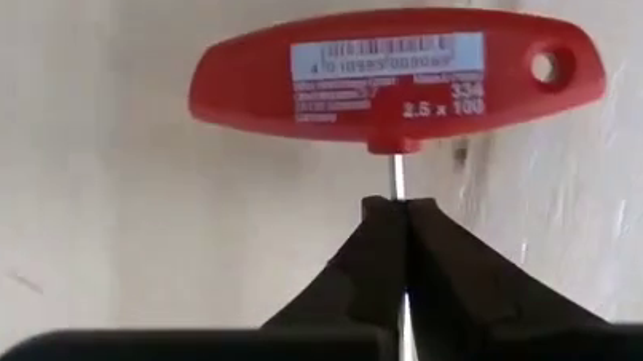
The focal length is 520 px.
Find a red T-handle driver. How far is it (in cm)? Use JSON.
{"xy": [386, 79], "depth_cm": 9.5}
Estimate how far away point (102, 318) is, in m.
0.134
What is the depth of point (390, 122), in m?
0.096
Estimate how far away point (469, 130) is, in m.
0.097
